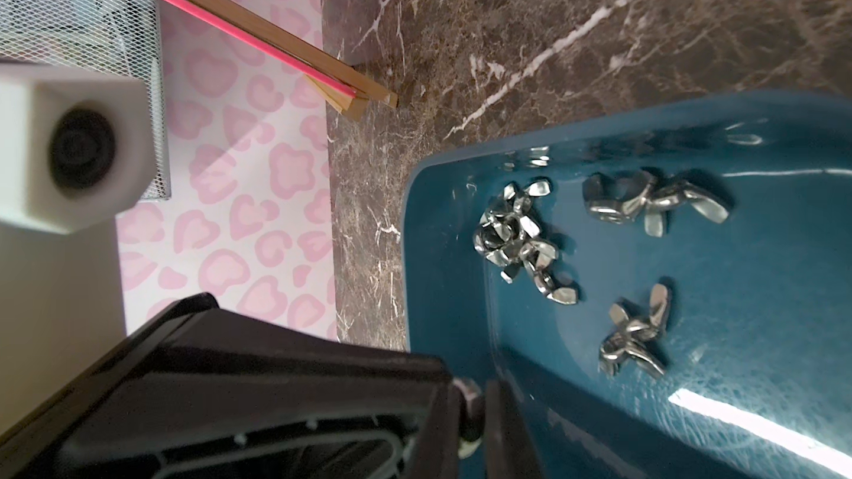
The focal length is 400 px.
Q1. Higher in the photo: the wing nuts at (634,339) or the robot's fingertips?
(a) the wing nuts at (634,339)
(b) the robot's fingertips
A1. (a) the wing nuts at (634,339)

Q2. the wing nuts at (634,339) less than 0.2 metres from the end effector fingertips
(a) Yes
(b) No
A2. (a) Yes

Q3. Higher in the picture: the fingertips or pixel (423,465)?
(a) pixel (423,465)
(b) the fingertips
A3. (b) the fingertips

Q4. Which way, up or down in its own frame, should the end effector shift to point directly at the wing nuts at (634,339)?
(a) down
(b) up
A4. (a) down

